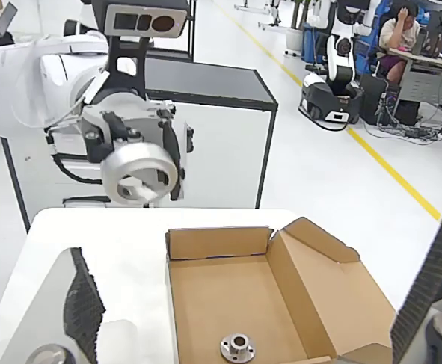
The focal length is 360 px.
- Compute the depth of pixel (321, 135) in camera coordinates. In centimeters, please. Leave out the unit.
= 328.1
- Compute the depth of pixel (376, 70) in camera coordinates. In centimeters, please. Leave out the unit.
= 382.0
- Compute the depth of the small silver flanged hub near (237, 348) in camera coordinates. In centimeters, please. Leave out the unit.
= 53.3
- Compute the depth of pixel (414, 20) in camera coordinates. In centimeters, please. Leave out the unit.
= 362.4
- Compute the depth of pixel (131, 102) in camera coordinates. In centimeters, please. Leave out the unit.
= 33.8
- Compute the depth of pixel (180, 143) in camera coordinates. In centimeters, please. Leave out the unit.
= 31.8
